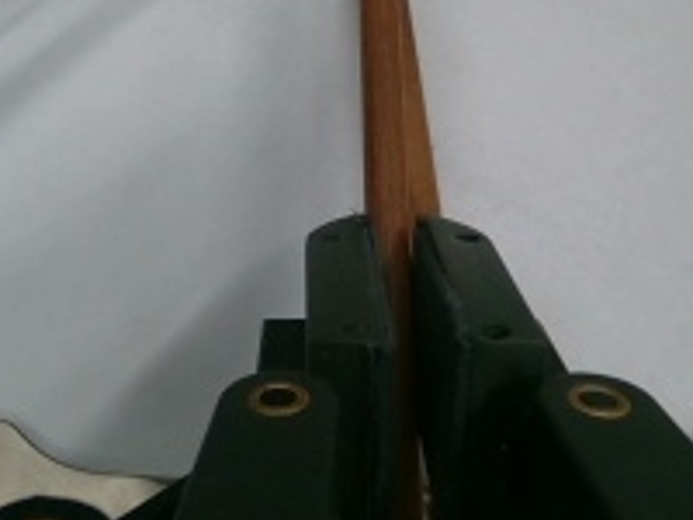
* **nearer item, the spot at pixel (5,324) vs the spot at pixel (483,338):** spot at pixel (483,338)
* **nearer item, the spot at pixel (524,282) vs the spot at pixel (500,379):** spot at pixel (500,379)
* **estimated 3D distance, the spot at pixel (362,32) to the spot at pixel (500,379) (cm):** 9
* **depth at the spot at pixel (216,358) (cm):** 13
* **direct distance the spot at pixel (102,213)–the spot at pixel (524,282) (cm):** 8
